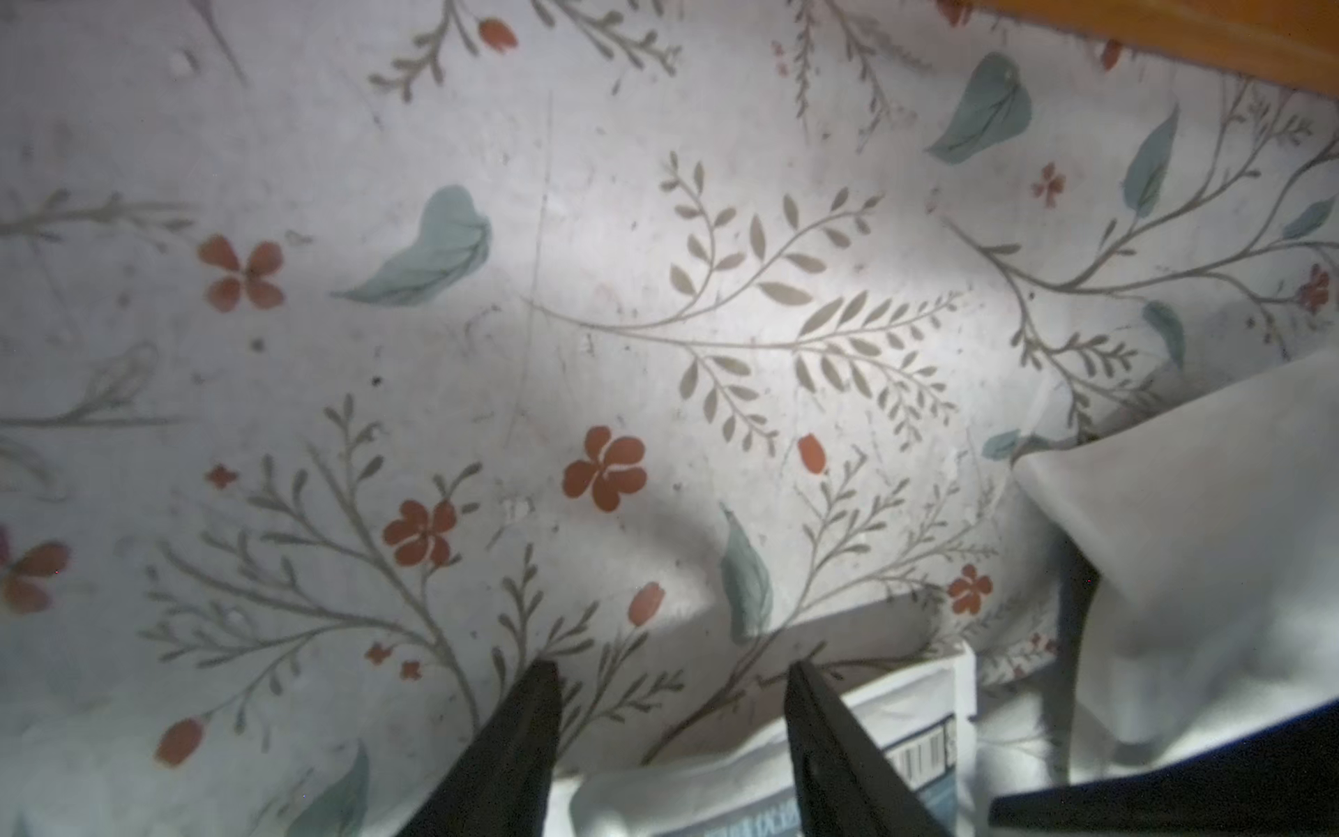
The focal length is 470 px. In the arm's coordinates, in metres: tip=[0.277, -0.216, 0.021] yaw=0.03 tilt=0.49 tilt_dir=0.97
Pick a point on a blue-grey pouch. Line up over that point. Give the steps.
Blue-grey pouch: pixel (906, 752)
Going straight down, the gripper lands at: (656, 658)
Gap right in the picture ≈ 0.056 m
Gap up in the picture ≈ -0.025 m
Picture right, in the arm's axes = (cos(yaw), sin(yaw)) = (cos(0.03), sin(0.03)) = (1.000, 0.030)
Picture up, in the arm's axes = (-sin(yaw), cos(yaw)) = (-0.030, 1.000)
Move = gap right · picture right + gap up · picture up = 0.056 · (1.000, 0.030) + (-0.025) · (-0.030, 1.000) = (0.057, -0.023) m
Goal = tip + move = (0.277, -0.216) + (0.057, -0.023) = (0.334, -0.239) m
Length of the move = √(0.057² + (-0.023)²) = 0.061 m
Lined up already (within 0.02 m)? 0.061 ≥ 0.02, so no
